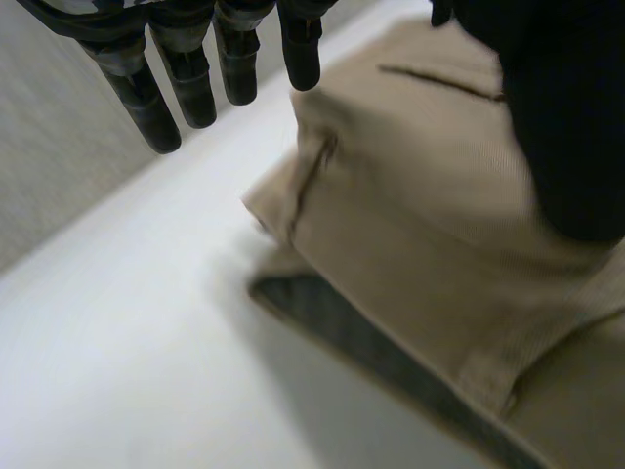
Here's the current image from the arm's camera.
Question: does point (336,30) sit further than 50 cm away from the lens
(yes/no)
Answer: yes

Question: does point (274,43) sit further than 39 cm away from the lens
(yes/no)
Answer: yes

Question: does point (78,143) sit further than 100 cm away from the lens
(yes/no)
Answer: no

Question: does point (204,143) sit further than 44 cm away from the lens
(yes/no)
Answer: yes

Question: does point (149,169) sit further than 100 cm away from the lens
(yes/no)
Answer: no

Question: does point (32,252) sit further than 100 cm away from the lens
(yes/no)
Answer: no

